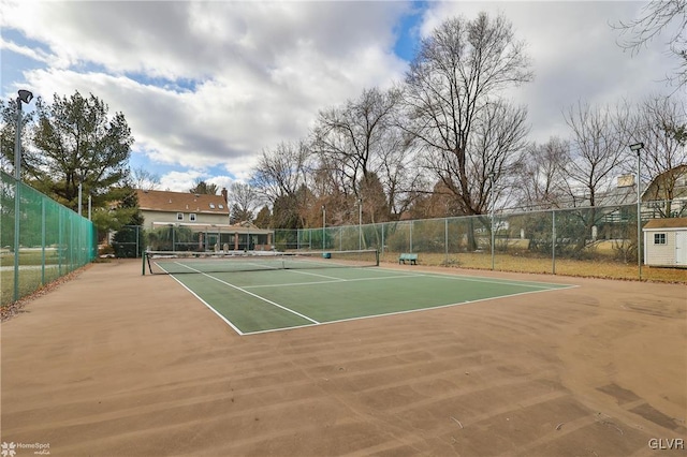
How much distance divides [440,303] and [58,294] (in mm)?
9243

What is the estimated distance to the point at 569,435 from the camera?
2.62m

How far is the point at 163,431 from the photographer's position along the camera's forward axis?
2607 mm

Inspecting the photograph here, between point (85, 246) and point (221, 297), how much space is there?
15002mm

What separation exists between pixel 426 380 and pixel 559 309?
16.4ft

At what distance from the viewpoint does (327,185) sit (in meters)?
36.5

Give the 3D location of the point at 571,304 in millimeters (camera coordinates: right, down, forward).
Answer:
(4906, 1628, 7746)

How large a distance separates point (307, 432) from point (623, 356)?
4017 mm

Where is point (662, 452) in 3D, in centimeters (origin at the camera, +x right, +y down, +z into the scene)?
(217, 152, 244)

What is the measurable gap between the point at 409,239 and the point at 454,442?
64.8 feet

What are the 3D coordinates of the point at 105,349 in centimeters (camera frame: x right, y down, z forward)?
(-300, 152, 454)

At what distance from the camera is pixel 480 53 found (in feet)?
86.7

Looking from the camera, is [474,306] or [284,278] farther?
[284,278]

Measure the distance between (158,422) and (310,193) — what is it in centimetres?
3963

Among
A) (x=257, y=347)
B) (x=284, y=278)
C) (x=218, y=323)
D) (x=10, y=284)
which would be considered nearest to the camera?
(x=257, y=347)

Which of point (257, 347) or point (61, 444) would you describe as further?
point (257, 347)

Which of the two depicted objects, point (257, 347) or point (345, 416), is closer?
point (345, 416)

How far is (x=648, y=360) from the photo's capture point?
418 centimetres

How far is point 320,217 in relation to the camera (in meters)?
38.2

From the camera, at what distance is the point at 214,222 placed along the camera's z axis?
4697cm

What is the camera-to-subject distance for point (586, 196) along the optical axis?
23.5 metres

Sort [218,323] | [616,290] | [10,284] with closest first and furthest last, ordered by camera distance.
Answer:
[218,323] < [10,284] < [616,290]

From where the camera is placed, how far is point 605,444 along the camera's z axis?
2500mm
